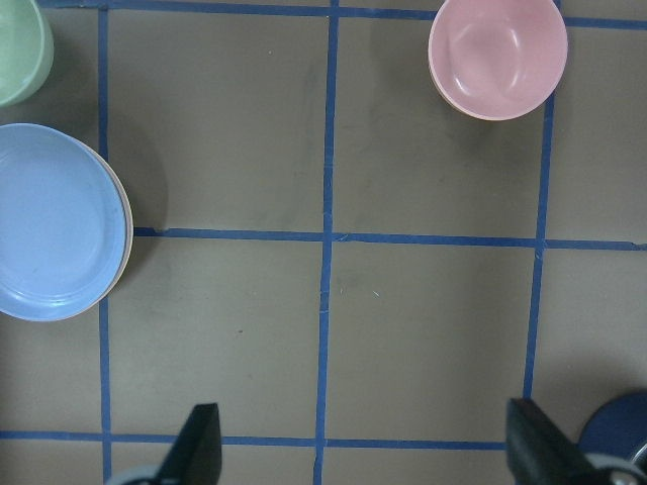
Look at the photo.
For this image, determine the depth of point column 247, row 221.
524 mm.

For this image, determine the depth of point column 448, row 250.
529 mm.

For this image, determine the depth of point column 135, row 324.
534 mm.

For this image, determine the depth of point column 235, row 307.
533 mm.

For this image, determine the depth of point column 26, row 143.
496 mm.

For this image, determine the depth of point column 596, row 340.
543 mm.

